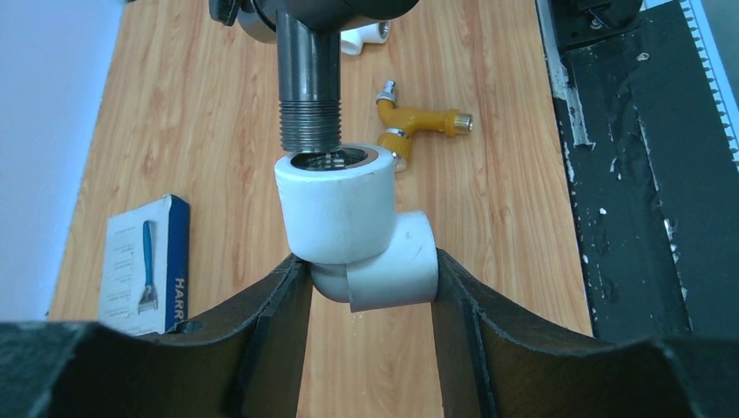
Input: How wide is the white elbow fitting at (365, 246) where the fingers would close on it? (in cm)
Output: 4.6
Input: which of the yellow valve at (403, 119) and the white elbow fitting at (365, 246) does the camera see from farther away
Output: yellow valve
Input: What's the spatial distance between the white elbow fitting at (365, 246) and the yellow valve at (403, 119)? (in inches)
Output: 11.6
